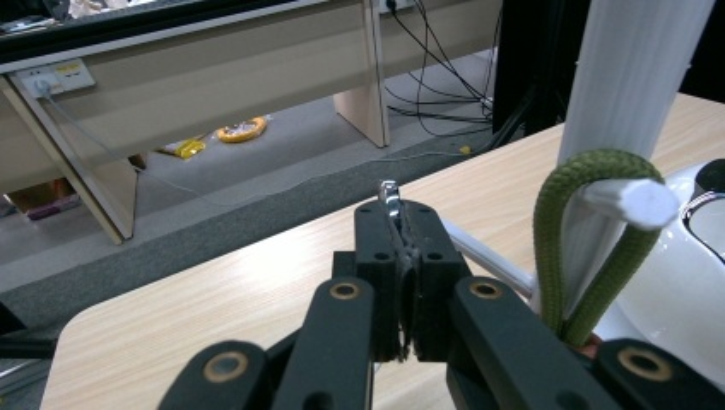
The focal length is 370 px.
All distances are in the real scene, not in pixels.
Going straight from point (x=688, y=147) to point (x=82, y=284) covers 1.66 meters.
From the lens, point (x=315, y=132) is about 2.03 meters away.
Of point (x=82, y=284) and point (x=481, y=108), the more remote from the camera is point (x=481, y=108).
